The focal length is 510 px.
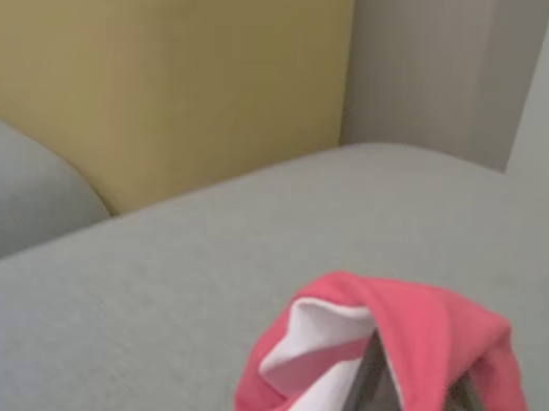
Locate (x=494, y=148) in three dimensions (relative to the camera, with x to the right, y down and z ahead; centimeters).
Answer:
(31.7, -8.9, 71.9)

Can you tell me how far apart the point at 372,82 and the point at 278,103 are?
6.06 inches

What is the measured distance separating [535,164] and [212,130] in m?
0.469

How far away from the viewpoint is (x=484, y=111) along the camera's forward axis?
662 mm

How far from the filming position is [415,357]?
0.253 feet

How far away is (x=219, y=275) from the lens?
1.086 ft

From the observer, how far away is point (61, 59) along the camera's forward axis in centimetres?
58.0

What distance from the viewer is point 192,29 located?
0.536 m

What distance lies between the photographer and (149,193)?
59.5 centimetres

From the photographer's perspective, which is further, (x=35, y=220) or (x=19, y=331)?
(x=35, y=220)

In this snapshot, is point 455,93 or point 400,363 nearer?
point 400,363

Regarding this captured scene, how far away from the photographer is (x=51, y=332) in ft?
0.921

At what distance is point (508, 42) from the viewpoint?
63.4 centimetres

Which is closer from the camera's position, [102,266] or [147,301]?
[147,301]

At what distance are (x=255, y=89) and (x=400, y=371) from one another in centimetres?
55.2

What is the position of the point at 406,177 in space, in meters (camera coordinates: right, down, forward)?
(0.131, -0.030, 0.511)

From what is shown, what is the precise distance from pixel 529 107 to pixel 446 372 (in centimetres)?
75.2

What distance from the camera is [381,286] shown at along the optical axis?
9.2cm

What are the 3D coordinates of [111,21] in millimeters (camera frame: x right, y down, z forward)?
(-137, -159, 528)

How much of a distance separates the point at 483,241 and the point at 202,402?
26.4 cm

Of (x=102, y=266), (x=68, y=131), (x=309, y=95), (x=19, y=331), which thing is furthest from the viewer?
(x=309, y=95)

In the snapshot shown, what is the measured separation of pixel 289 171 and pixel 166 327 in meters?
0.262

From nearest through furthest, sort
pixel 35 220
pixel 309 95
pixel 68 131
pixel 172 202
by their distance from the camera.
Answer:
pixel 172 202 < pixel 35 220 < pixel 68 131 < pixel 309 95
